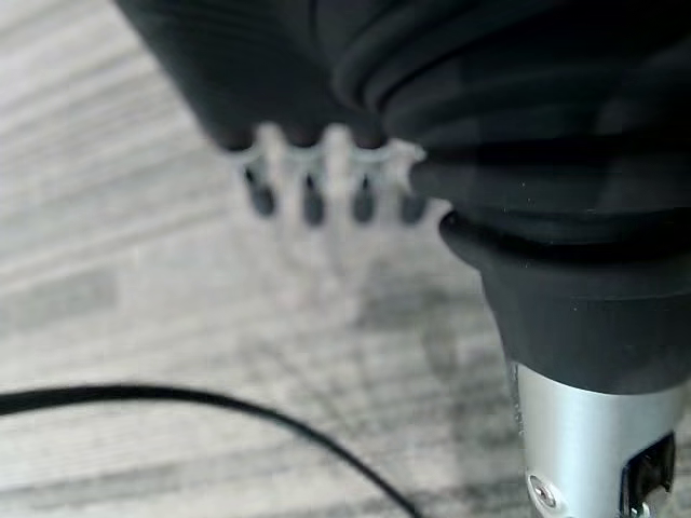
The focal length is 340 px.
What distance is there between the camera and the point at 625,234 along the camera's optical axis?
0.203ft

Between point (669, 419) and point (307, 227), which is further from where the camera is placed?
point (307, 227)

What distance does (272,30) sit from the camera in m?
0.067

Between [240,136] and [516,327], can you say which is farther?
[240,136]

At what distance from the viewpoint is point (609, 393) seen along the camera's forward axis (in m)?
0.081

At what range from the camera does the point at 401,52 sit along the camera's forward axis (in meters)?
0.060

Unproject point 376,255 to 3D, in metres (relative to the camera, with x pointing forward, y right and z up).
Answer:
(0.264, 0.018, 0.018)

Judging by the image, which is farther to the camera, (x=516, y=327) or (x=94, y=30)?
(x=94, y=30)

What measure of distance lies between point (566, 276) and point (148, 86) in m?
0.378

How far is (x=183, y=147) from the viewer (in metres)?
0.300

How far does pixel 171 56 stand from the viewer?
0.076 m

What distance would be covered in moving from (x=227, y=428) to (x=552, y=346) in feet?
0.825

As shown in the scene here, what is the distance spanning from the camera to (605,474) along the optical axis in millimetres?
93

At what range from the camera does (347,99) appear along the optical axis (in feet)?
0.263

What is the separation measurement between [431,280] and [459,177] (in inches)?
7.47

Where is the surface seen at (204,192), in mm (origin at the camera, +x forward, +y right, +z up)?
(293, -128, 74)

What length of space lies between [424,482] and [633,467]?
0.578 feet
